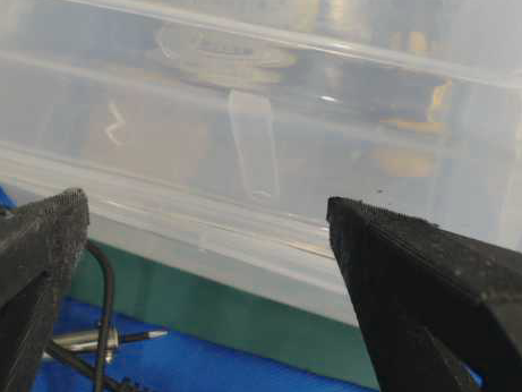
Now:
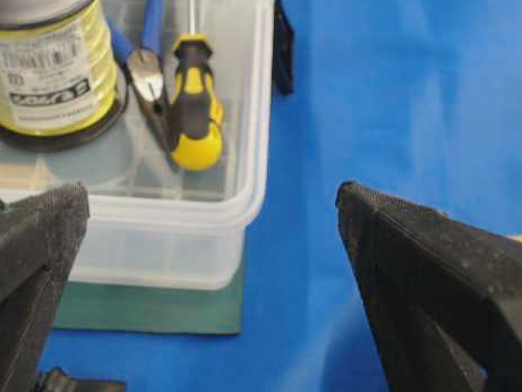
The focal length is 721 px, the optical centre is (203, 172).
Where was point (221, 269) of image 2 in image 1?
hidden
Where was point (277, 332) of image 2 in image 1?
out of view
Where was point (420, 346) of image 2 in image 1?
on the gripper
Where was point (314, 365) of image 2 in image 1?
out of view
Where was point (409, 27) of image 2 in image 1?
out of view
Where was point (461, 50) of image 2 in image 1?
out of view
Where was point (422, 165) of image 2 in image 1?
out of view
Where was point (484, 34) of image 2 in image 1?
out of view
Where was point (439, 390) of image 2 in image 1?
on the gripper
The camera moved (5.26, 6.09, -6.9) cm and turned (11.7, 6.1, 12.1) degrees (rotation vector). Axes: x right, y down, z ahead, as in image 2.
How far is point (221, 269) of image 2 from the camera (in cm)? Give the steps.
Match in image 1: hidden, so can't triangulate
Depth by eye ≈ 31.5 cm
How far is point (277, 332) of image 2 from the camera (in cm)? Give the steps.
Match in image 1: out of view, so can't triangulate
Depth by eye ≈ 32.2 cm
